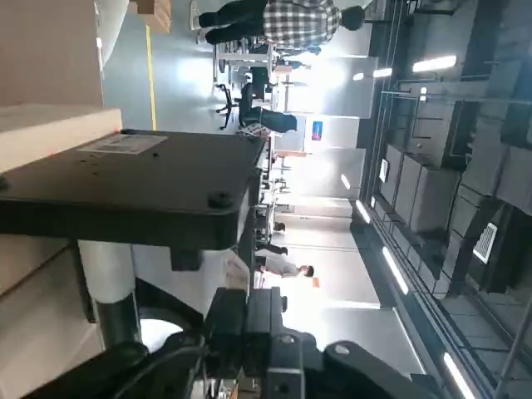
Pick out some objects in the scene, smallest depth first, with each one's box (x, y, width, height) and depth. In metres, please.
- black rectangular device: [0, 130, 264, 120]; 0.183 m
- white cylinder: [79, 240, 56, 63]; 0.203 m
- ceiling light: [444, 353, 31, 46]; 3.630 m
- white air vent: [473, 223, 24, 41]; 3.794 m
- ceiling light: [412, 56, 45, 16]; 4.196 m
- black office chair: [216, 84, 23, 47]; 4.465 m
- ceiling light: [382, 247, 27, 48]; 5.311 m
- ceiling light: [373, 68, 19, 10]; 6.311 m
- ceiling light: [379, 159, 10, 23]; 6.594 m
- blue sign: [312, 121, 11, 19]; 6.858 m
- ceiling light: [356, 200, 15, 24]; 7.016 m

